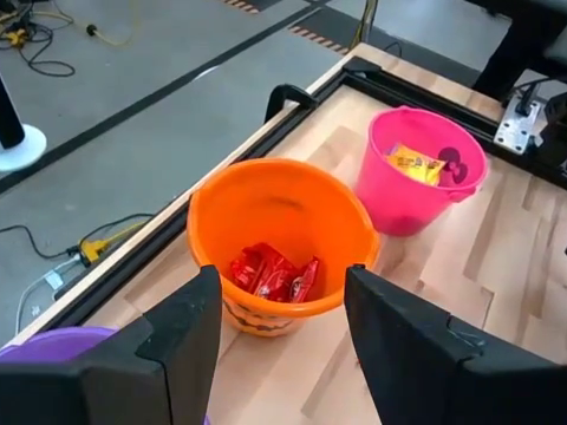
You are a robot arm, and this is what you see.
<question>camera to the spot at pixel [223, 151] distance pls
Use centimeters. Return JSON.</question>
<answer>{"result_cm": 176.7}</answer>
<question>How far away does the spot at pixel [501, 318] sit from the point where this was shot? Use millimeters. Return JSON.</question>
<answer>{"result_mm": 482}</answer>
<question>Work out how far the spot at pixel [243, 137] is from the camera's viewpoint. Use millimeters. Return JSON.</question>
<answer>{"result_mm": 1854}</answer>
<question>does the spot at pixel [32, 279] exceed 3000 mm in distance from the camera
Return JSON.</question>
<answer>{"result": false}</answer>
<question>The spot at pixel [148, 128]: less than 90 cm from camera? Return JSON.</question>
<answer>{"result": false}</answer>
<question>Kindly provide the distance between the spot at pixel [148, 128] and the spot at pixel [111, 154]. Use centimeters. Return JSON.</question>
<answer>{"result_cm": 23.4}</answer>
